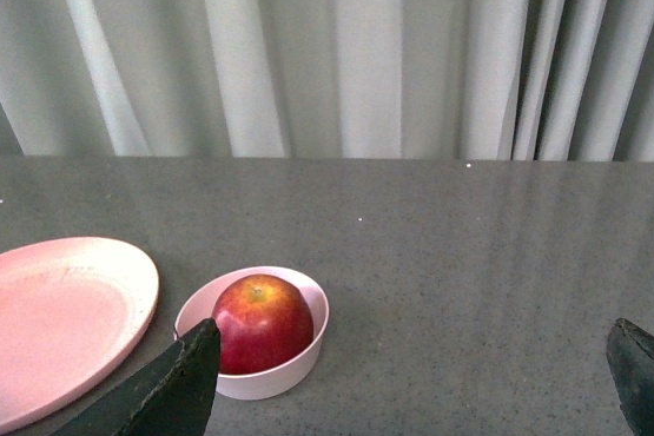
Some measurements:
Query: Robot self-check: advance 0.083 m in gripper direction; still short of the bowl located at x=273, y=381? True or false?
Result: true
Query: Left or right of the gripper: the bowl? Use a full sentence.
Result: For alignment with the bowl, the direction of travel is left.
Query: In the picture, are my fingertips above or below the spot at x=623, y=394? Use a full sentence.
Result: The fingertips appear above the spot at x=623, y=394 in the picture.
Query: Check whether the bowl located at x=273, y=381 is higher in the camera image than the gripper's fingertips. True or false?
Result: False.
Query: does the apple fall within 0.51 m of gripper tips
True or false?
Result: true
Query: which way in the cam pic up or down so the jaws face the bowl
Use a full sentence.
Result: In image space, the end effector points at the bowl after moving down.
